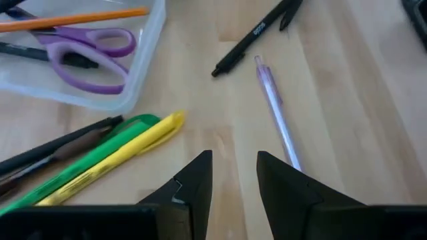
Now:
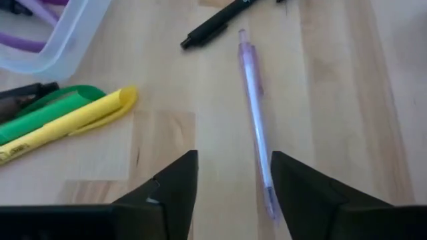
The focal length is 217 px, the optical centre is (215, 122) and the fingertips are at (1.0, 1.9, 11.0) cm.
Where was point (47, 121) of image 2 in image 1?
[121, 145]
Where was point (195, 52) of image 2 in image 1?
[223, 78]
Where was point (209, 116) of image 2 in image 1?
[243, 127]
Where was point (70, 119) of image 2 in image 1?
[137, 141]
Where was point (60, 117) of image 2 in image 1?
[130, 141]
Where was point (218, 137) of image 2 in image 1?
[253, 143]
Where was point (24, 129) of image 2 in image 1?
[106, 153]
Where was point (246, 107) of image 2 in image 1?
[271, 115]
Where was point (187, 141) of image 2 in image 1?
[229, 149]
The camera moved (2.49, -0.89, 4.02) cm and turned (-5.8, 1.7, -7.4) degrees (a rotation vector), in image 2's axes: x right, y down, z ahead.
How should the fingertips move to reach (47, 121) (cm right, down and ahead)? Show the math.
In image 1: (121, 145)
Lens distortion: small
Without the rotation = (121, 145) rotated by (5.8, -1.7, 7.4) degrees = (113, 110)
Disparity in x = 113 - 47 = 66 px
Pixels from centre = 113 - 215 = -102 px
Depth = (focal length · move right - pixels from centre · move ahead) / disparity = (217 · 2.49 - (-102) · 4.02) / 66 = (540.33 - (-410.04)) / 66 = 950.37 / 66 = 14.4 cm
Right of the camera ≈ -11.3 cm
Down from the camera ≈ 0.0 cm
From the fingertips = (right, down, depth) - fingertips = (-11.3, 0.0, 14.4) - (1.0, 1.9, 11.0) = (-12.3, -1.9, 3.4) cm
Is that point where the fingertips would close? no
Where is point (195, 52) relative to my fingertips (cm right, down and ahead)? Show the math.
In image 1: (223, 78)
Lens distortion: small
Without the rotation = (223, 78) rotated by (5.8, -1.7, 7.4) degrees = (224, 56)
Disparity in x = 224 - 195 = 29 px
Pixels from centre = 224 - 215 = 9 px
Depth = (focal length · move right - pixels from centre · move ahead) / disparity = (217 · 2.49 - 9 · 4.02) / 29 = (540.33 - 36.18) / 29 = 504.15 / 29 = 17.4 cm
Right of the camera = (x - centre x) · depth / focal length = (195 - 215) · 17.4 / 217 = -1.6 cm
Down from the camera = (y - centre y) · depth / focal length = (52 - 122) · 17.4 / 217 = -5.6 cm
From the fingertips = (right, down, depth) - fingertips = (-1.6, -5.6, 17.4) - (1.0, 1.9, 11.0) = (-2.6, -7.5, 6.4) cm
Is that point where the fingertips would close? no
